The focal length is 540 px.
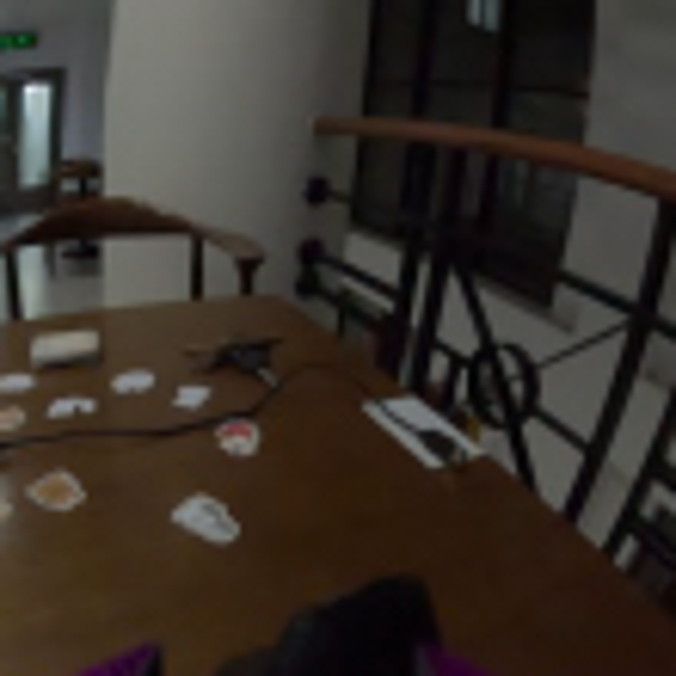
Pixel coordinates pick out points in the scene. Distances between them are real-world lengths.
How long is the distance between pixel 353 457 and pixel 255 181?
1230 millimetres

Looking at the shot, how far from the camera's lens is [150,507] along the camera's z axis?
29.8 centimetres

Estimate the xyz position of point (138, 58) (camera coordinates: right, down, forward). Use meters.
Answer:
(-0.556, -0.879, 1.375)

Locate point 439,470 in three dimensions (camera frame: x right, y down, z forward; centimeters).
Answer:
(7.6, 9.5, 38.4)

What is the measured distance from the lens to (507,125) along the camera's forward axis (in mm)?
4260

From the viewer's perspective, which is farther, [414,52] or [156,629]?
[414,52]

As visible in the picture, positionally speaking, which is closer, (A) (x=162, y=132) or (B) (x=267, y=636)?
(B) (x=267, y=636)

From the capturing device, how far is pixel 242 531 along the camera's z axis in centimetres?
29.1

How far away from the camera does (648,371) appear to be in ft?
10.150

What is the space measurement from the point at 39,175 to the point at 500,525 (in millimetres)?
7009

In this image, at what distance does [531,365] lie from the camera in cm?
92.6

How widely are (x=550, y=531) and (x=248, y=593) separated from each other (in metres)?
0.209

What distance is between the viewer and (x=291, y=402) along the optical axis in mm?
450

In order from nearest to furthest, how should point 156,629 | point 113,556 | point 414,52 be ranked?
1. point 156,629
2. point 113,556
3. point 414,52

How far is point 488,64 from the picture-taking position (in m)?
4.247

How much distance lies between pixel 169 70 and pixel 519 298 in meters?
3.577

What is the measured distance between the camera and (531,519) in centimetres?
34.0

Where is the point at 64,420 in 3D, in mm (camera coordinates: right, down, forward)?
(-210, 56, 374)

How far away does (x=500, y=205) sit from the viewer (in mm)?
4533

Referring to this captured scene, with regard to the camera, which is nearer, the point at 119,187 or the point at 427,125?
the point at 427,125

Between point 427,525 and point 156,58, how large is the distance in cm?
151.8

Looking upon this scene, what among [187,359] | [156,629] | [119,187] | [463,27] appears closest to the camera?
[156,629]

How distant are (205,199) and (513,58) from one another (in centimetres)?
382.2
